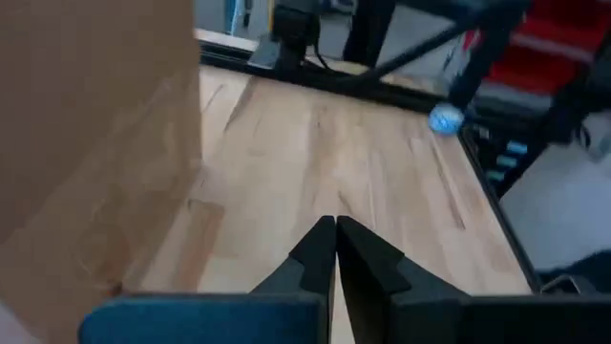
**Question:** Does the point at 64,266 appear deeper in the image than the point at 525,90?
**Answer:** no

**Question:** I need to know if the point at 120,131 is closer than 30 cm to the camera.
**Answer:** yes

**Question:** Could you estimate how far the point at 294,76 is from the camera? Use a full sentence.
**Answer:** The point at 294,76 is at a depth of 63.2 cm.

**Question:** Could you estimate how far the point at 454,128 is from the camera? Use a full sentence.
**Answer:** The point at 454,128 lies at roughly 60.3 cm from the camera.

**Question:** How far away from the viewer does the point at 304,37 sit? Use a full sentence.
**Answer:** Seen from the camera, the point at 304,37 lies at a depth of 58.2 cm.

